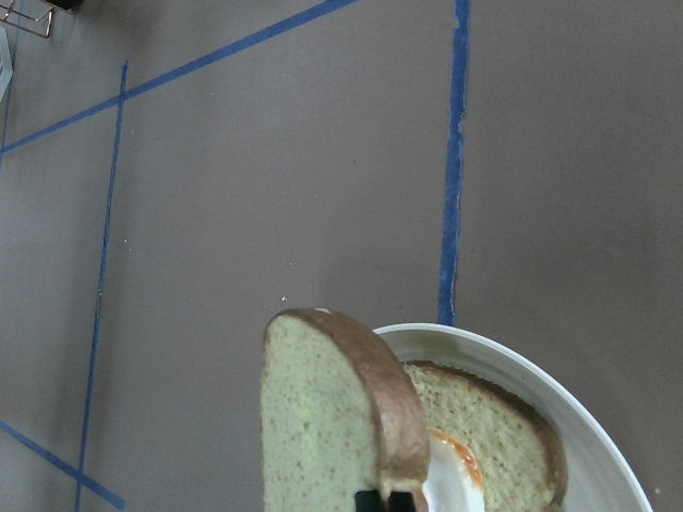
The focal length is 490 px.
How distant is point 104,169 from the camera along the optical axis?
0.555 metres

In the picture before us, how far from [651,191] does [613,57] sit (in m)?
0.066

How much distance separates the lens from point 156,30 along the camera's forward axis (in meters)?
0.511

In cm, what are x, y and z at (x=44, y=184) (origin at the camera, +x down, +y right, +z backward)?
(-9.6, -40.8, -67.3)

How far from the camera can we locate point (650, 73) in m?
0.214

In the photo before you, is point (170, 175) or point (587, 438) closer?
point (587, 438)

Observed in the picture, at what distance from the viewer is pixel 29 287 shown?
0.670 meters

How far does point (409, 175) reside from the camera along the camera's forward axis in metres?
0.289

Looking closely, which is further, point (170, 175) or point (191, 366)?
point (170, 175)

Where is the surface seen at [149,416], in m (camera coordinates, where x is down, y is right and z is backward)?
(0.145, -0.173, -0.442)

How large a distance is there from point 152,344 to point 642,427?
0.390m

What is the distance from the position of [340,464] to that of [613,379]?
5.09 inches

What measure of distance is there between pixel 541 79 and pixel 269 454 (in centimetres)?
21.3

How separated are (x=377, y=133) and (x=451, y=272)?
0.102m

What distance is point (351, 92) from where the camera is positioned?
32.6cm

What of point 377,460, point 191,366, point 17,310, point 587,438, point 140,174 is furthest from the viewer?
point 17,310

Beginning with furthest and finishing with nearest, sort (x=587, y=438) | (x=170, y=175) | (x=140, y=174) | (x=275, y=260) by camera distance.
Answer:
1. (x=140, y=174)
2. (x=170, y=175)
3. (x=275, y=260)
4. (x=587, y=438)

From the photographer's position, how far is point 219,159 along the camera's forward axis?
41.4 centimetres

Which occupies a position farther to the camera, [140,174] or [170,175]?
[140,174]

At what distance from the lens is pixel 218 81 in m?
0.428

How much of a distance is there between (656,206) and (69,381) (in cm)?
58.3

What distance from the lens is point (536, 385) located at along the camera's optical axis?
210mm

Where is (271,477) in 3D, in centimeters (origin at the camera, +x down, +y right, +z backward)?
(8.2, -2.6, -18.2)
